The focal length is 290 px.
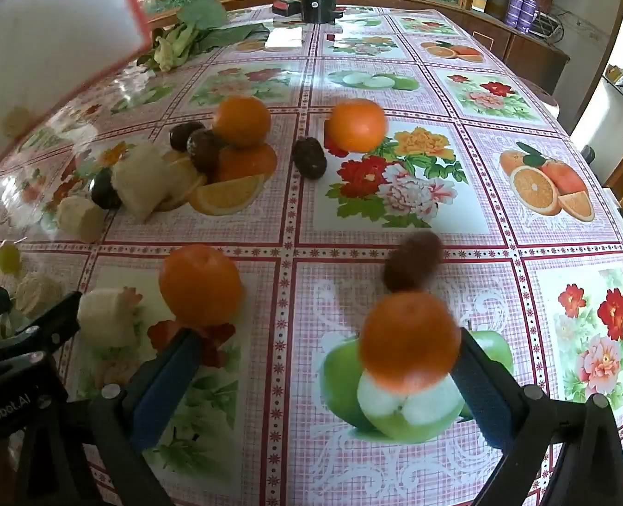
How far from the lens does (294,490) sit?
7.8 cm

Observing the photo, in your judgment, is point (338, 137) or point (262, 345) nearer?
point (262, 345)

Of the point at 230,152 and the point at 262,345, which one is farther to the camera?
the point at 230,152

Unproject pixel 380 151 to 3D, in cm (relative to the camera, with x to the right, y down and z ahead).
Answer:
(4.3, -6.4, 16.6)

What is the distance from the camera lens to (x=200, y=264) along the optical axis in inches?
4.04

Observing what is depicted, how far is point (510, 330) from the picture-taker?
0.105m

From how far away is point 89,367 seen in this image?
10.1 cm

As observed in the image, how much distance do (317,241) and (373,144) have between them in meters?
0.069

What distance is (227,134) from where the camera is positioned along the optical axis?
0.152m

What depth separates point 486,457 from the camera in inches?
3.02

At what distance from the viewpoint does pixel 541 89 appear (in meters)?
0.764

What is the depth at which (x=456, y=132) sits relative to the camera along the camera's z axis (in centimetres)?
17.7

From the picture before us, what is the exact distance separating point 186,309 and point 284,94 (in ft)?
0.610

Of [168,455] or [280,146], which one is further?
[280,146]

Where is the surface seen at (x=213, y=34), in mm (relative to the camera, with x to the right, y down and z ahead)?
(-142, -306, 296)

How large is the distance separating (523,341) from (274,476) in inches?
4.77

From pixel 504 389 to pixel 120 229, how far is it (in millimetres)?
196
